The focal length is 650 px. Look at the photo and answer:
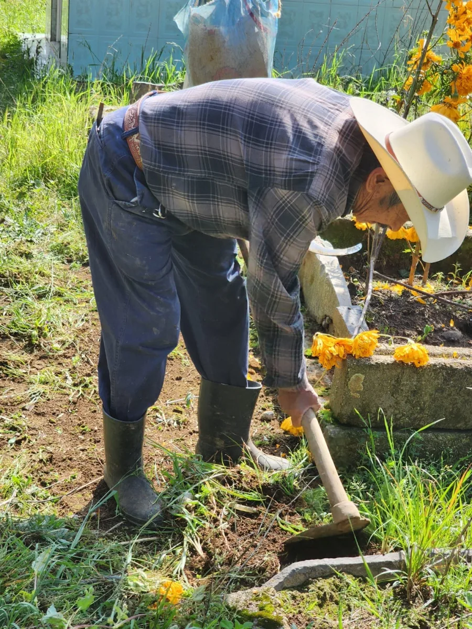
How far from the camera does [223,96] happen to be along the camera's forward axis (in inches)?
78.5

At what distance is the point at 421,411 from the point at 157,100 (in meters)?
1.65

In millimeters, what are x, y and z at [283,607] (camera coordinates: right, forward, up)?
(149, 2006, -910)

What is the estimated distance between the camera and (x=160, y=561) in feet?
7.43

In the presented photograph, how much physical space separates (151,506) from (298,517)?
57 cm

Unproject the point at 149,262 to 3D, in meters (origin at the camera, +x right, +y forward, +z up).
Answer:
(-0.29, 2.18, 0.18)

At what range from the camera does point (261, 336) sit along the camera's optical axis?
83.7 inches

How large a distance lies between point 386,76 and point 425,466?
583 centimetres

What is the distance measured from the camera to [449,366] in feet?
8.71

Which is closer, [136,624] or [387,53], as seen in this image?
[136,624]

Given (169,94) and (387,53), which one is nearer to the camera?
(169,94)

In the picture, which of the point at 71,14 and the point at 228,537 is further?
the point at 71,14

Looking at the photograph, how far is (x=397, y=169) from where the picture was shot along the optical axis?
182 centimetres

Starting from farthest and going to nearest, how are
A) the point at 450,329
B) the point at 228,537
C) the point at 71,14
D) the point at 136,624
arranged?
1. the point at 71,14
2. the point at 450,329
3. the point at 228,537
4. the point at 136,624

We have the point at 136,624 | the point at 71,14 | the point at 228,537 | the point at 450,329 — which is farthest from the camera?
the point at 71,14

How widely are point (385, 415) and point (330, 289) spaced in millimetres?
895

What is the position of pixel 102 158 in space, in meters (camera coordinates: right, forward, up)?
(-0.45, 2.16, 0.52)

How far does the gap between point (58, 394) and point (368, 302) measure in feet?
5.16

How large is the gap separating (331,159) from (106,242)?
0.84m

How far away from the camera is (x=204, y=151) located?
6.59 feet

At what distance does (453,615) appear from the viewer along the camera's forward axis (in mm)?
2068

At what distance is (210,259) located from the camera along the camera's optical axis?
245cm

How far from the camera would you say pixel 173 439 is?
2.97 meters
